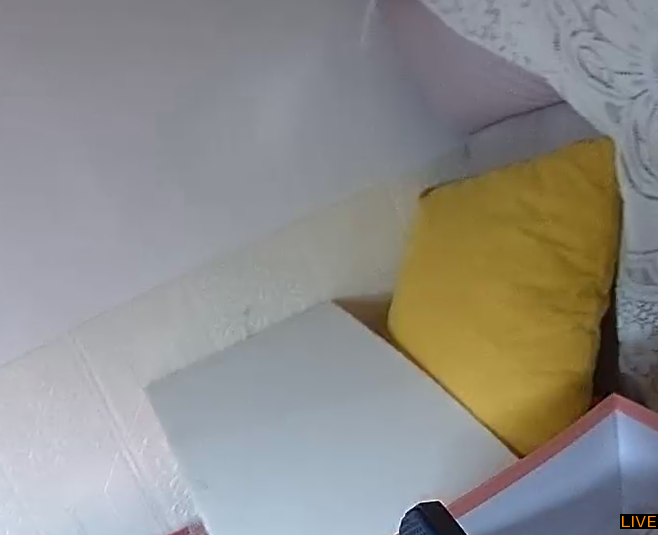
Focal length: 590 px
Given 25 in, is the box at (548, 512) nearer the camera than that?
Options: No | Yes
Yes
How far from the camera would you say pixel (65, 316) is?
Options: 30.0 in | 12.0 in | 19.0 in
30.0 in
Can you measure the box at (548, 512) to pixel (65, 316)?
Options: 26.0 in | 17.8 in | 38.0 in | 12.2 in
26.0 in
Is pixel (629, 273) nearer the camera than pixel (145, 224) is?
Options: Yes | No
Yes
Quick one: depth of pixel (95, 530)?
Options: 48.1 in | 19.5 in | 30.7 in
30.7 in
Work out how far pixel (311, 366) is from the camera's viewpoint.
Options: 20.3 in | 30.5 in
30.5 in
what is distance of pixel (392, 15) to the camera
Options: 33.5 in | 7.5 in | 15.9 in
33.5 in
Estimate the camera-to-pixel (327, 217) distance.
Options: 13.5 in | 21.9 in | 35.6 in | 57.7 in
35.6 in
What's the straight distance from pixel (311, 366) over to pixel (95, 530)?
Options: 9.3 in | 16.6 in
16.6 in
